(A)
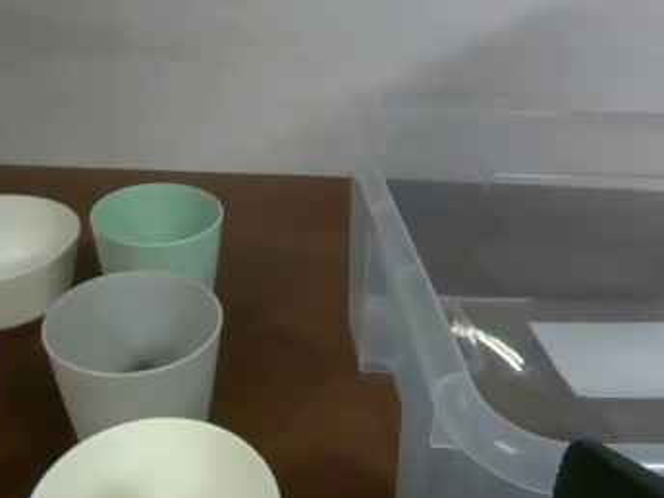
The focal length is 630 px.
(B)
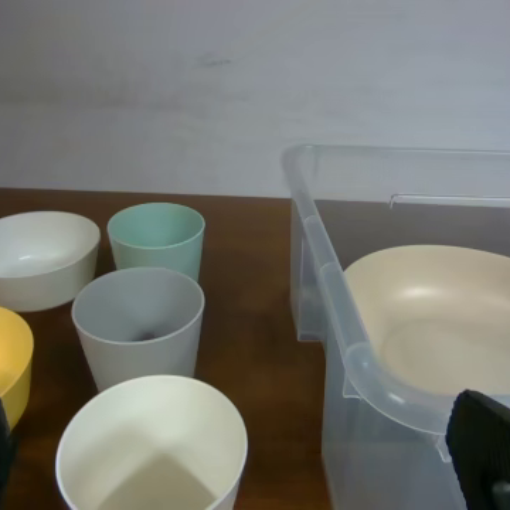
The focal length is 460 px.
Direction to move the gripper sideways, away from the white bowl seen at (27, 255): right.
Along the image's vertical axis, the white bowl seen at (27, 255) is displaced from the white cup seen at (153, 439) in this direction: up.
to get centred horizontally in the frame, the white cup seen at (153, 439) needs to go right.
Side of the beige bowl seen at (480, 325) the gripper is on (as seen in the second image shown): left
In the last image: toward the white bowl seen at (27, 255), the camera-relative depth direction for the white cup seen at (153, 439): farther
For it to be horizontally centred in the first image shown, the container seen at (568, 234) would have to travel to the left.
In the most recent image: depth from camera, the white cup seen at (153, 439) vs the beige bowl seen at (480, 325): closer
